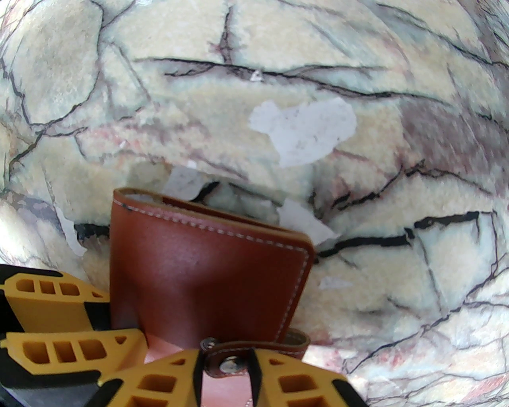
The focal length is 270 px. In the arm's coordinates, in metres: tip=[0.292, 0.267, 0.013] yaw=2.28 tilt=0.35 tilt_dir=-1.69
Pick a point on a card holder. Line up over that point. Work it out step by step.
Card holder: at (195, 272)
Where the gripper would land: (235, 337)
Error right in the image: about -0.013 m
Error up in the image: about 0.027 m
Image right, in the arm's axes = (cos(yaw), sin(yaw)) = (cos(2.28), sin(2.28)) = (-0.651, 0.759)
Image up, in the arm's axes = (-sin(yaw), cos(yaw)) = (-0.759, -0.651)
Move = error right * image right + error up * image up = -0.013 * (-0.651, 0.759) + 0.027 * (-0.759, -0.651) = (-0.012, -0.027) m
Goal = tip + move = (0.292, 0.267) + (-0.012, -0.027) = (0.280, 0.240) m
Length of the move = sqrt((-0.012)^2 + (-0.027)^2) = 0.030 m
Lined up to begin with (within 0.02 m)? 0.030 >= 0.02, so no
